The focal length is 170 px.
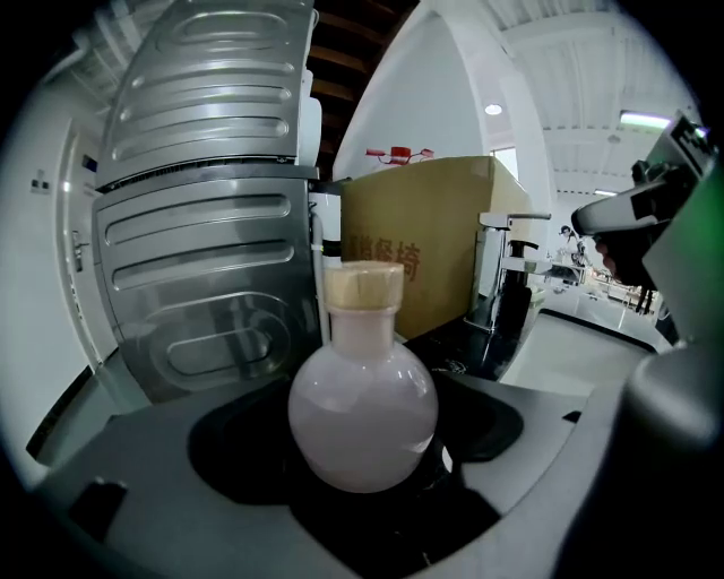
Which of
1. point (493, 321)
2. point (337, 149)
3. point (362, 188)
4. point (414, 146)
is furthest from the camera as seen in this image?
point (337, 149)

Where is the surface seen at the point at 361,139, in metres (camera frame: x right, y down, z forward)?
(-0.006, -1.469, 1.337)

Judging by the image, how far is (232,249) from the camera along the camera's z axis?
11.14 inches

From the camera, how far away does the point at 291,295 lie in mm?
370

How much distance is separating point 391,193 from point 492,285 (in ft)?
1.050

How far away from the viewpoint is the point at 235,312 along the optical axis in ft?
1.022

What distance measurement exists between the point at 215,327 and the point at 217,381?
147 mm

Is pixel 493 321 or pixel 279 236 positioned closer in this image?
pixel 493 321

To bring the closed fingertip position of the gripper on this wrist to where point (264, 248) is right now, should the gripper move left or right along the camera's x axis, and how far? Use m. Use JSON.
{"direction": "left", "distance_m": 0.208}

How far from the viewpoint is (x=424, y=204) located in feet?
1.080

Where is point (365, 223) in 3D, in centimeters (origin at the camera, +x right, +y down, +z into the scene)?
(1.2, -21.1, 51.1)

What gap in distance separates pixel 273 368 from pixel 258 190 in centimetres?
40.8

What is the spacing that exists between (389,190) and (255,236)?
336mm

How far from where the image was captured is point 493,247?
197mm

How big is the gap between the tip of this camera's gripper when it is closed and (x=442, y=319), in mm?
282

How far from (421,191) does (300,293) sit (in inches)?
13.89

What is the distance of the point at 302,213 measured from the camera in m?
0.339

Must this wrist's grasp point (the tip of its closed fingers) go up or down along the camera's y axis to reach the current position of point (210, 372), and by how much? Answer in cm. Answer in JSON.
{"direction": "down", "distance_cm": 13.8}

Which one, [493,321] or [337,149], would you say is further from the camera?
[337,149]

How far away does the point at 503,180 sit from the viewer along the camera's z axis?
0.764ft

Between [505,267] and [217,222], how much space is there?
1.583 ft

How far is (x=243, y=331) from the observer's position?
1.076ft

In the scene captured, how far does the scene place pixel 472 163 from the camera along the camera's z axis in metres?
0.232

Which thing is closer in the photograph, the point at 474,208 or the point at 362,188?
the point at 474,208

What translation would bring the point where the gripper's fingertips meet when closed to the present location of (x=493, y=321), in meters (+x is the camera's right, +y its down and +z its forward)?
(0.191, -0.006, 0.110)

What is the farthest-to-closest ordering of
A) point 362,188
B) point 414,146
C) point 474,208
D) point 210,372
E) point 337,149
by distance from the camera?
point 337,149
point 414,146
point 362,188
point 210,372
point 474,208

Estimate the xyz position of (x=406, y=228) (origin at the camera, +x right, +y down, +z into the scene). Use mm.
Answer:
(105, -146, 382)
